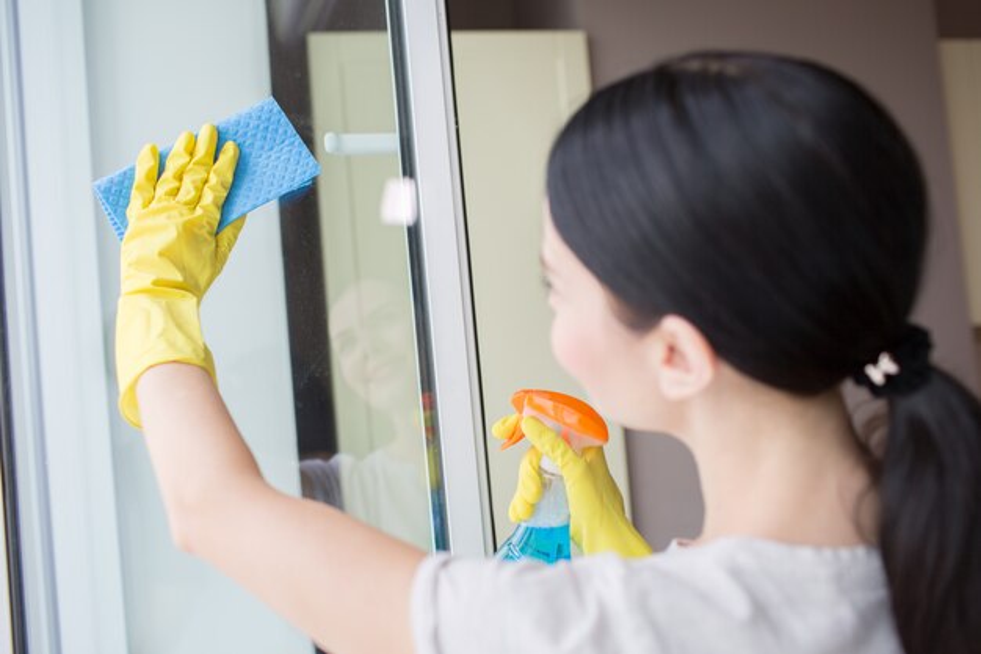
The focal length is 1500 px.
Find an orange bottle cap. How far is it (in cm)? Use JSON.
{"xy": [560, 416], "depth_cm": 144.8}
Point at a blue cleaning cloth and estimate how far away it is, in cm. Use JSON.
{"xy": [253, 170], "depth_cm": 128.3}
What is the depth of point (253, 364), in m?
1.446
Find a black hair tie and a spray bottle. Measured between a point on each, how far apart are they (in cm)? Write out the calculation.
Black hair tie: pixel (898, 366), depth ~ 106.9 cm
Spray bottle: pixel (553, 488), depth ~ 147.1 cm
Gap across the image ~ 26.3 cm
Depth gap = 147.1 - 106.9 = 40.2 cm
Total distance = sqrt(gap across the image**2 + depth gap**2) = sqrt(26.3**2 + 40.2**2) = 48.0 cm
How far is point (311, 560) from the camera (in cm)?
104.5
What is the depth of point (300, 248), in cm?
142.2
